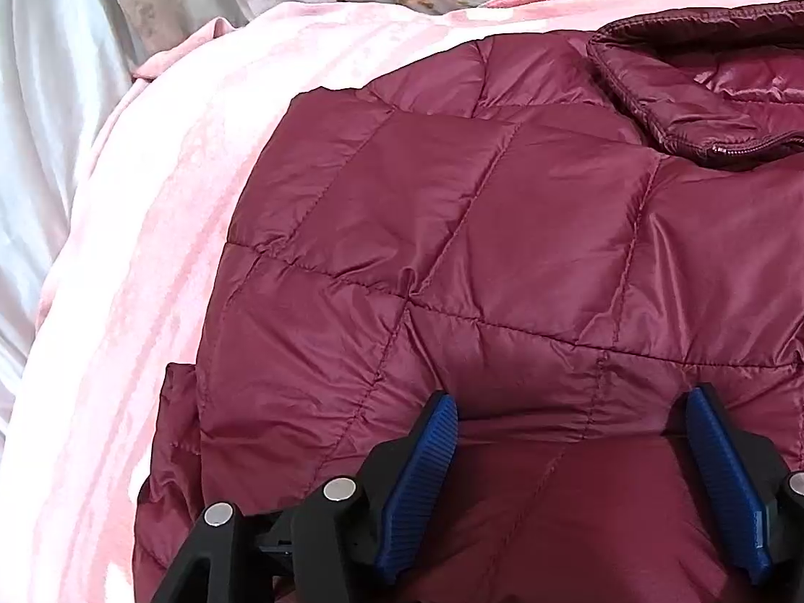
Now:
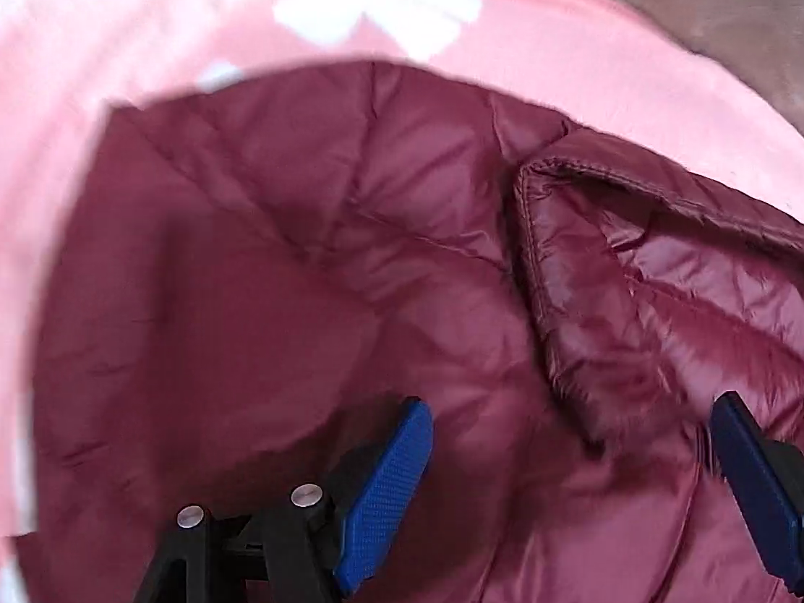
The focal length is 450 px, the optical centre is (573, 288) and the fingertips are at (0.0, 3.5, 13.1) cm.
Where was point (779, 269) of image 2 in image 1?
out of view
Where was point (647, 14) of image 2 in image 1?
out of view
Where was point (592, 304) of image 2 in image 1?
[676, 94]
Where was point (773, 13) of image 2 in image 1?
out of view
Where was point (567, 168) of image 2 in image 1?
[617, 30]
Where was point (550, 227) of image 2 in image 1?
[621, 62]
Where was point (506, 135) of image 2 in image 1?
[578, 45]
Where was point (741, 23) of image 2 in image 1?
out of view
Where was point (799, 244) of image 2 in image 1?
out of view
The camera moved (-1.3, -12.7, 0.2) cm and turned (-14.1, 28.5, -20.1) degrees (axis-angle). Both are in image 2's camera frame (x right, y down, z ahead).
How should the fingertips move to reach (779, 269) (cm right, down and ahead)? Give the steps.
In image 1: out of view, so can't triangulate
Depth by eye: about 21.7 cm
Right of the camera: about 10.7 cm
Down from the camera: about -1.0 cm
From the fingertips = (right, down, depth) - fingertips = (10.7, -1.0, 21.7) - (0.0, 3.5, 13.1) = (10.7, -4.5, 8.6) cm
Would the fingertips close on that exact spot? no
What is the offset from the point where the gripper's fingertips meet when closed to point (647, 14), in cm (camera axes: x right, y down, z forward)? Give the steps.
In image 1: out of view, so can't triangulate
Depth by eye: about 26.4 cm
Right of the camera: about 5.1 cm
Down from the camera: about -18.8 cm
From the fingertips = (right, down, depth) - fingertips = (5.1, -18.8, 26.4) - (0.0, 3.5, 13.1) = (5.1, -22.3, 13.3) cm
Would the fingertips close on that exact spot? no
